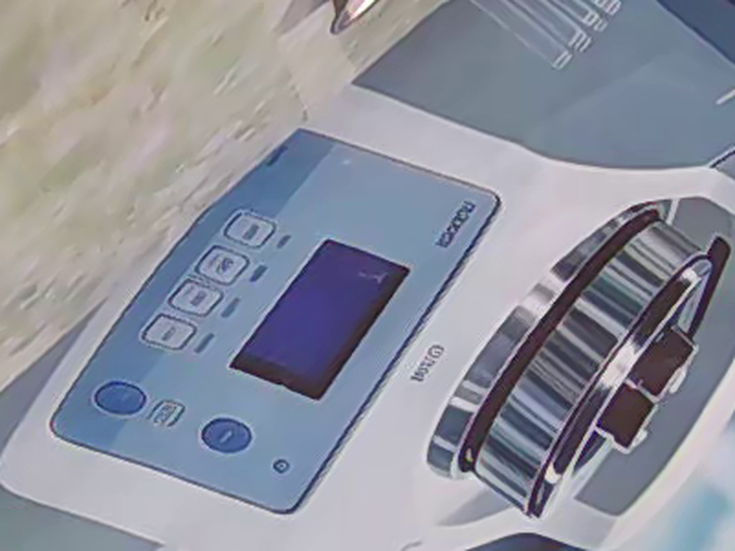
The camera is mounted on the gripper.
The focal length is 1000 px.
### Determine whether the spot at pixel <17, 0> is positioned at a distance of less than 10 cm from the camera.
No

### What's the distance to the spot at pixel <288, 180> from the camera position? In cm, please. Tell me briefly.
The depth of the spot at pixel <288, 180> is 74.8 cm.

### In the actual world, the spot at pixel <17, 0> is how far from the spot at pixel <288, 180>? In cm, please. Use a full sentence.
The 3D distance between the spot at pixel <17, 0> and the spot at pixel <288, 180> comes to 48.6 cm.

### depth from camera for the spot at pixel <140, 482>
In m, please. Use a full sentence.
The distance from the camera to the spot at pixel <140, 482> is 0.588 m.

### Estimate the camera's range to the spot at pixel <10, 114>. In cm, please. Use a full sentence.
The spot at pixel <10, 114> appears at a camera distance of 30.5 cm.

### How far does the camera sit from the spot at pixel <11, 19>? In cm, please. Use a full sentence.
The camera is separated from the spot at pixel <11, 19> by 26.6 cm.

